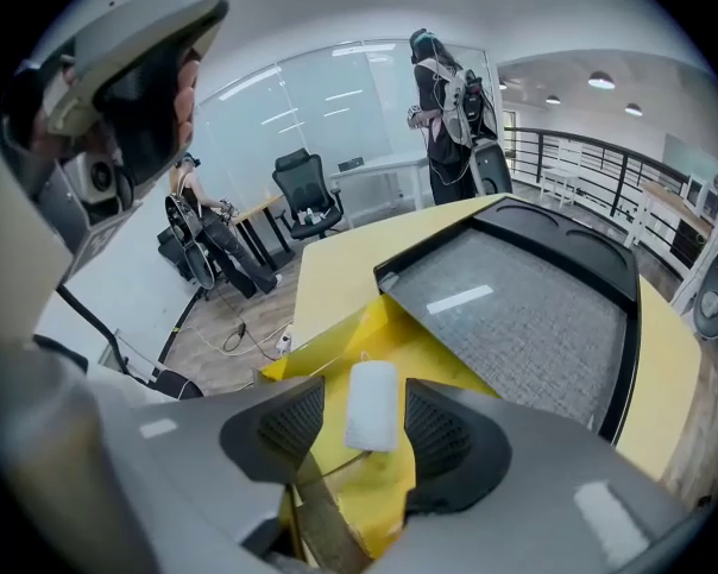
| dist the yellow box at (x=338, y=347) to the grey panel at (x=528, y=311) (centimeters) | 16.3 |
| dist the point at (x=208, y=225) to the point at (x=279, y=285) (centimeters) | 83.9 |
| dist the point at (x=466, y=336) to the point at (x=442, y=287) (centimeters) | 4.7 |
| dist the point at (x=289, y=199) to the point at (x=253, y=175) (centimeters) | 88.3 |
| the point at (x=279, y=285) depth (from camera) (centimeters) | 171.4 |
